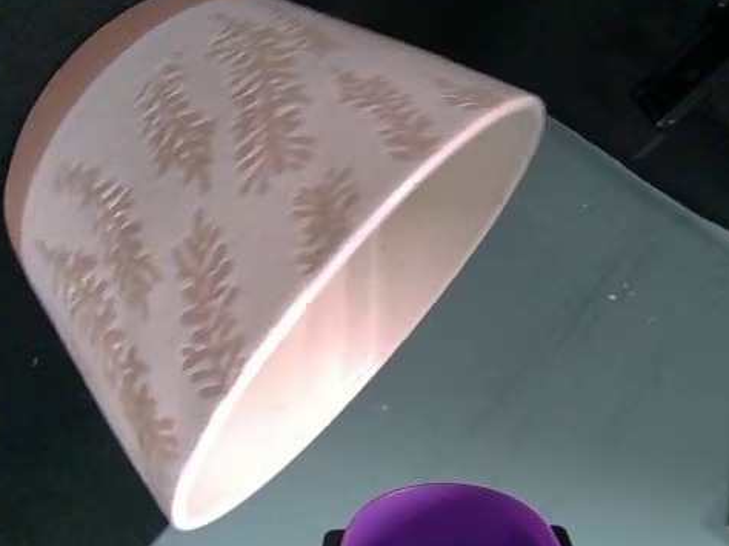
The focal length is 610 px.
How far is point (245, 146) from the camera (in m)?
0.10
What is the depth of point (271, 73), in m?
0.11
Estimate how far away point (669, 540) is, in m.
0.76
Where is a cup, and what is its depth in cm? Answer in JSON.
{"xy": [252, 185], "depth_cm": 10.0}
